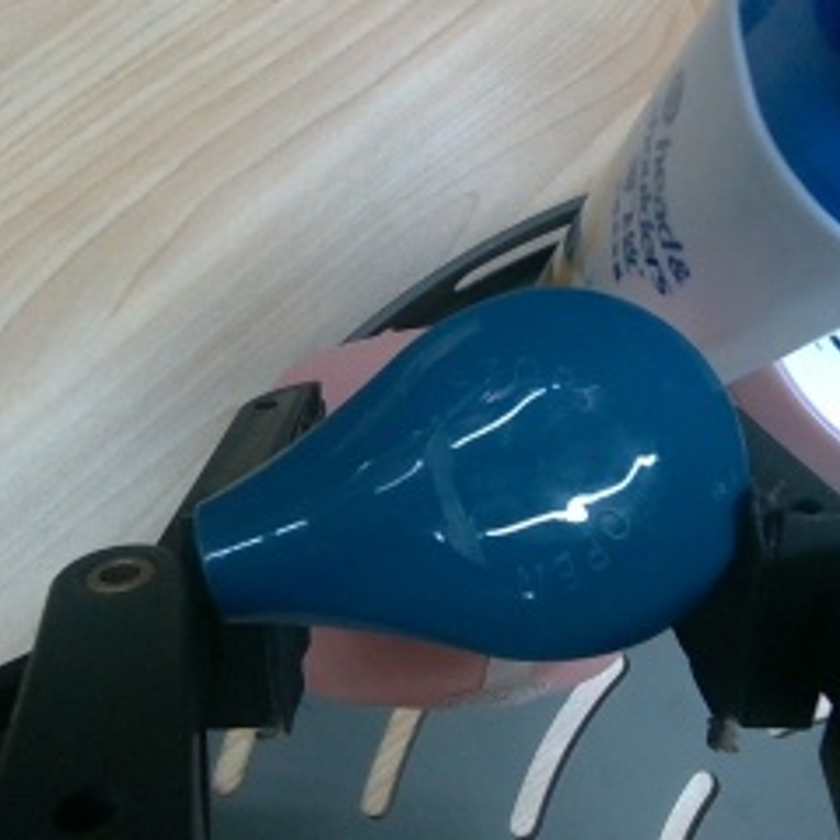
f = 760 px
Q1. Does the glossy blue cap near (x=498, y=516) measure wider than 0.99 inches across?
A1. Yes

